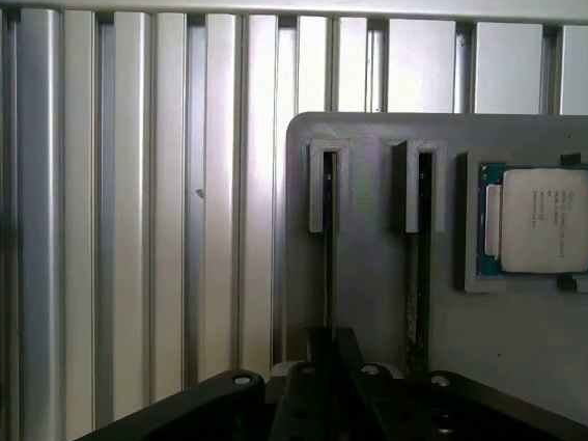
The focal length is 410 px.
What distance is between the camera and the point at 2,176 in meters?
0.181

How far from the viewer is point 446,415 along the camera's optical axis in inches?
3.81

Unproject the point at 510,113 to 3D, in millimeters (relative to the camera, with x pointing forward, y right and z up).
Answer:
(180, 97, 48)

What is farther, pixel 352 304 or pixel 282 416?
pixel 352 304

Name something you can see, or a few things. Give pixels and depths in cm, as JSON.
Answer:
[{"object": "ram", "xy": [328, 265], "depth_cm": 17.2}, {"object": "grey holder plate", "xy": [370, 276], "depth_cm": 17.5}, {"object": "processor chip", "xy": [546, 220], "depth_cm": 16.1}]

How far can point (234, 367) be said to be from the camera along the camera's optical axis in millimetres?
187

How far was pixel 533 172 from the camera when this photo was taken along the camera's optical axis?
0.527 ft

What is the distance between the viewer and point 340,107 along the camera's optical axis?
0.181 m

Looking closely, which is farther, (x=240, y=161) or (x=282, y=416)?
(x=240, y=161)

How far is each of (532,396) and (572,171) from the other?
0.100 metres

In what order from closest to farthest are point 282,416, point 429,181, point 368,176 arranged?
point 282,416
point 429,181
point 368,176

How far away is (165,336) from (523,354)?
16.0 centimetres

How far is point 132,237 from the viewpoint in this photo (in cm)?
18.4

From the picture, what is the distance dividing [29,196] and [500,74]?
218 millimetres

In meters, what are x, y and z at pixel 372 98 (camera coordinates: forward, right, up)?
(0.182, 0.035, 0.055)

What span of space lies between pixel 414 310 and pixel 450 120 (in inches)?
3.22

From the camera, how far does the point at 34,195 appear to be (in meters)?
0.182

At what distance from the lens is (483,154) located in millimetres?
167
